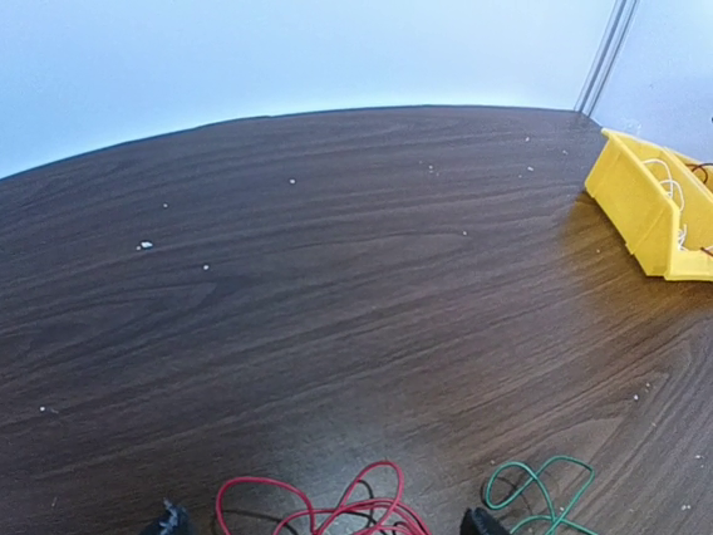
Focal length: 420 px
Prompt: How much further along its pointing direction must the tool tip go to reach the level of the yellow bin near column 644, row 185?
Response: approximately 0.278 m

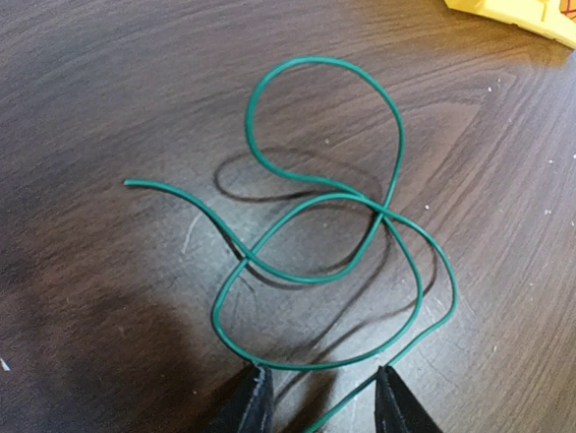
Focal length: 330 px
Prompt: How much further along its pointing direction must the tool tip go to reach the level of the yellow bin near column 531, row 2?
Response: approximately 0.188 m

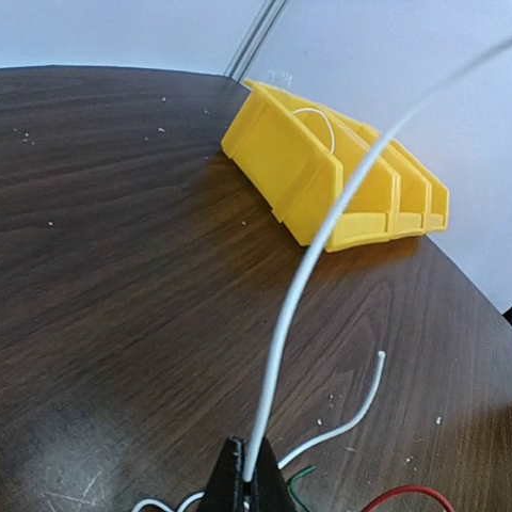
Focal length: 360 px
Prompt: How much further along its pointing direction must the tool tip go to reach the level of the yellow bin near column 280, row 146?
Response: approximately 0.251 m

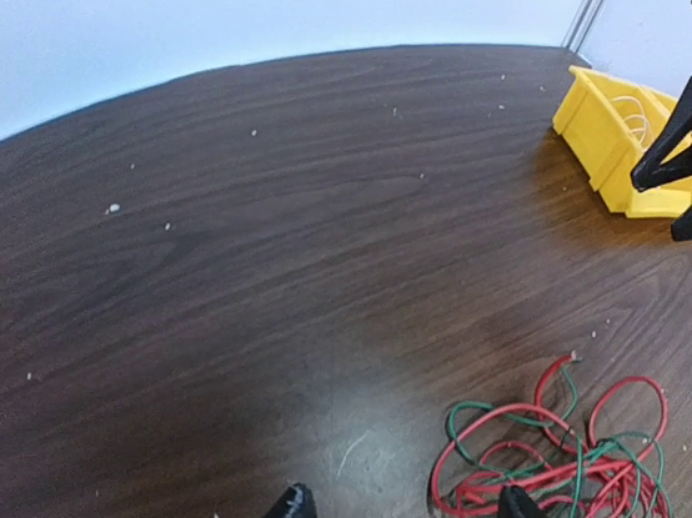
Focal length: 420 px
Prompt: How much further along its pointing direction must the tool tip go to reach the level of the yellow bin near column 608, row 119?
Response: approximately 0.333 m

